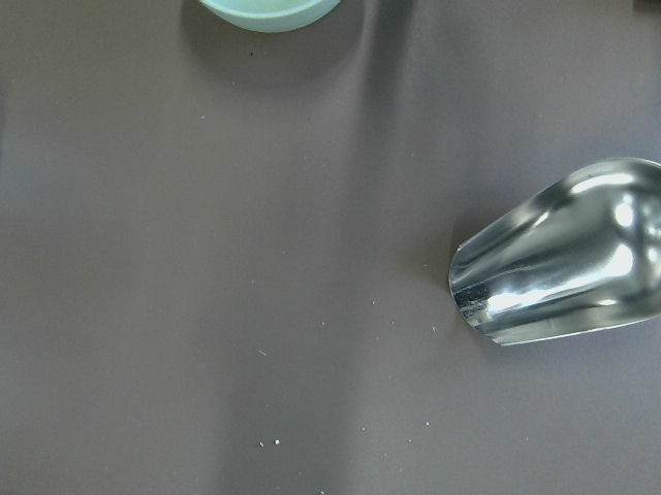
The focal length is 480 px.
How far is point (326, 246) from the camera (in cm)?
33.3
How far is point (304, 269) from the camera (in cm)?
33.3
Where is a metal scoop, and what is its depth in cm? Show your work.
Pixel: (564, 268)
Edge pixels: (548, 186), (573, 335)
Span in the image = √((573 - 548)² + (335 - 186)²) = 151 px
Real span ≈ 9.4 cm
Distance = focal length × real span / span in the image = 480 × 9.4 / 151 = 29.9 cm
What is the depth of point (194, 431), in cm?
33.0
